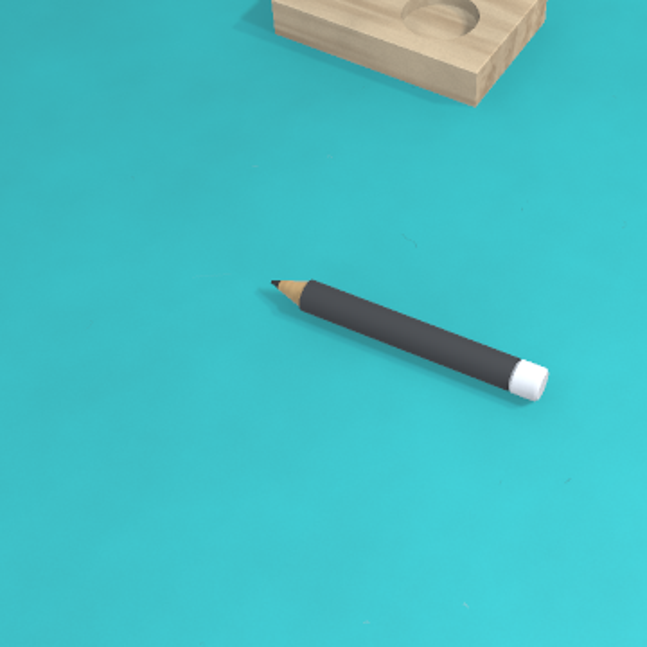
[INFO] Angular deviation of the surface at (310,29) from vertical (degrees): 0
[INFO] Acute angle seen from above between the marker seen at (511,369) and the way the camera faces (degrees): 57
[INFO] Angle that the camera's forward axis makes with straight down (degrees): 39
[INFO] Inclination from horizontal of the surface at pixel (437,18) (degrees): 0
